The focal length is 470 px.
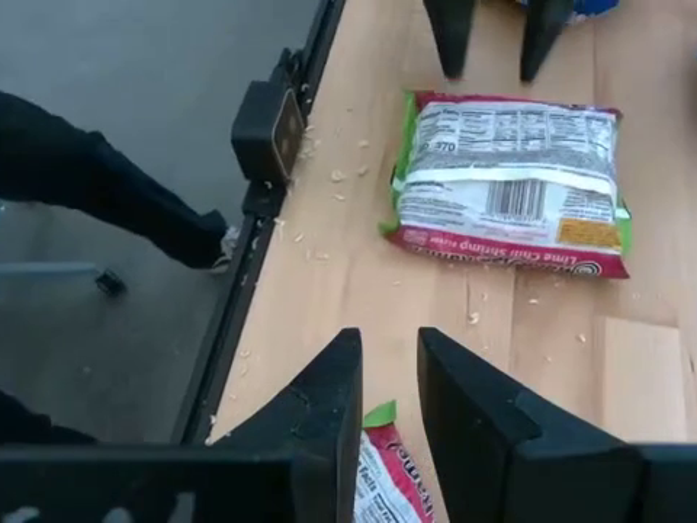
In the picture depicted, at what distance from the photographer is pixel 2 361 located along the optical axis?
106.9cm

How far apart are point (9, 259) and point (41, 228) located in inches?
4.11

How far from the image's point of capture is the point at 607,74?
13.62 inches

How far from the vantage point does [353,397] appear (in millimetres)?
79

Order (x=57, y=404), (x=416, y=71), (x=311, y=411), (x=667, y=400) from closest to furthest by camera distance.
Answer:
(x=311, y=411) → (x=667, y=400) → (x=416, y=71) → (x=57, y=404)

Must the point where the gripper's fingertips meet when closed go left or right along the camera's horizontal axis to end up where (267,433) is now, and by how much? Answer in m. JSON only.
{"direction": "left", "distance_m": 0.021}

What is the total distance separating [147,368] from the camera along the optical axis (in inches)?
41.37

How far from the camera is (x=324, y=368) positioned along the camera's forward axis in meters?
0.082

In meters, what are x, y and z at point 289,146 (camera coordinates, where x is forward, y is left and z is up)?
(0.295, 0.037, 0.072)

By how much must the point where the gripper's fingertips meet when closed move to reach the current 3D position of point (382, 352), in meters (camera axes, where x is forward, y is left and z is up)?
(0.156, -0.008, -0.032)

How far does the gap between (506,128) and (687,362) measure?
16.5 cm

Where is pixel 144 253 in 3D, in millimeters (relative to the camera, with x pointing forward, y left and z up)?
(1176, 510, 20)

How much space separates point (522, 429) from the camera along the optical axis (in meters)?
0.061

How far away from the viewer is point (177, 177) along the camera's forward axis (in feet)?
4.061

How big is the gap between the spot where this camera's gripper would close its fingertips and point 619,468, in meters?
0.069

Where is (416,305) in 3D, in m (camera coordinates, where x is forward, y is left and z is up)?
(0.275, -0.039, -0.026)

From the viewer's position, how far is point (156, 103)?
4.444 feet

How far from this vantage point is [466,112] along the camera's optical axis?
29.0 centimetres

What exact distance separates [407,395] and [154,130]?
4.216 ft

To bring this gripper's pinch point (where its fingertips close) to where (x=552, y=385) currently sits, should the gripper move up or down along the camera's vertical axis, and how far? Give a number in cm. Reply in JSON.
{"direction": "down", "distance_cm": 4.8}

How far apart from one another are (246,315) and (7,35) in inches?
69.05

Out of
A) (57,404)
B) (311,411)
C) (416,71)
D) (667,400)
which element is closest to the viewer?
(311,411)

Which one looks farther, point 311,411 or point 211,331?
point 211,331

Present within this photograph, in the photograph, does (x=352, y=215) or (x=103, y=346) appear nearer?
(x=352, y=215)

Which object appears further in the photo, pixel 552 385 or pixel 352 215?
pixel 352 215

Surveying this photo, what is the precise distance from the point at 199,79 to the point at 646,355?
141.1 centimetres

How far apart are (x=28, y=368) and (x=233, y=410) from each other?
1.057 m
